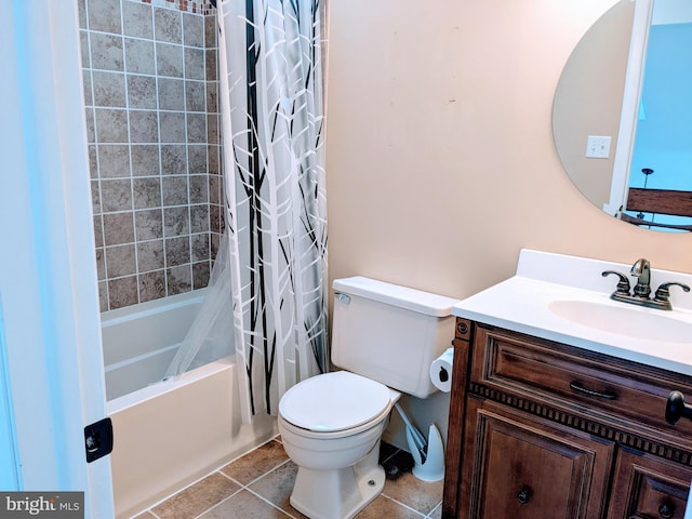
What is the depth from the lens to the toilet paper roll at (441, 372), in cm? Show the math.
Opposite edges: (448, 348), (445, 393)
Real size across the line of sight ≈ 15.8 cm
Size in pixels = √((448 - 445)² + (393 - 348)²) = 45 px
Focal length ≈ 540 px
Distance = focal length · real size / size in pixels = 540 · 15.8 / 45 = 189.6 cm
